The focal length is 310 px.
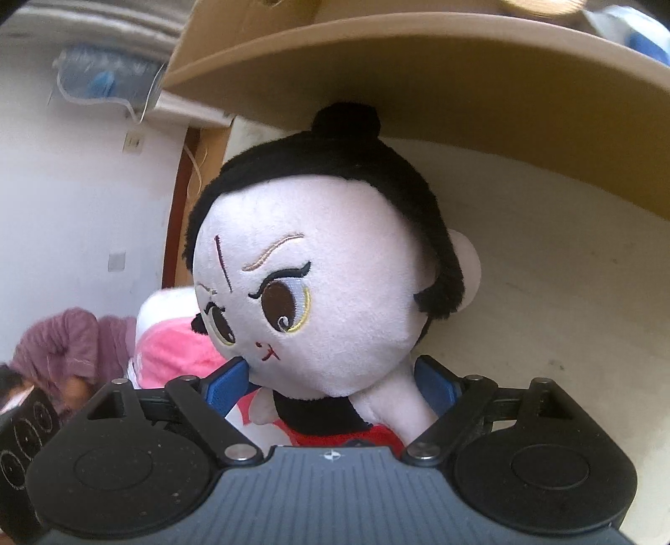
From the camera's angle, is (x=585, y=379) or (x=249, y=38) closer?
(x=585, y=379)

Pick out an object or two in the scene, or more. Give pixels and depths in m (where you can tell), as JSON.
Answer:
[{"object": "open cardboard box", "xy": [419, 76], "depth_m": 0.094}, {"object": "doll", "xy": [335, 285], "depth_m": 0.106}, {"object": "person", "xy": [71, 348]}]

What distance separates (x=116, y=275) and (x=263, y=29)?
4.272 ft

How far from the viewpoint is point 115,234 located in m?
1.073

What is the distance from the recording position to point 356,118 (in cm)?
13.8

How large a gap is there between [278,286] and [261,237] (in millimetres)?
19

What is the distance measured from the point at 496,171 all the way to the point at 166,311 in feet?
2.073

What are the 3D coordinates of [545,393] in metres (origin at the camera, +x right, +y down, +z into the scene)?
(0.066, 0.031, 0.077)

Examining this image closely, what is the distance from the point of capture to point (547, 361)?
0.158 metres

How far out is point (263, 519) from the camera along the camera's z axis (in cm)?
4.0

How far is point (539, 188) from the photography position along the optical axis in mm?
153

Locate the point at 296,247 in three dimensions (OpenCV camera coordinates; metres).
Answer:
(-0.012, -0.015, 0.107)

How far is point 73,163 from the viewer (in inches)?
31.39

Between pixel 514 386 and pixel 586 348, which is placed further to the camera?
pixel 514 386

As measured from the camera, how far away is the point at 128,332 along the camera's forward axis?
2.860ft

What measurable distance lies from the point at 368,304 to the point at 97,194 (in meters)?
1.298

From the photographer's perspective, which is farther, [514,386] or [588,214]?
[514,386]

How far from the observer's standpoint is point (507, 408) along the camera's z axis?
0.080 metres
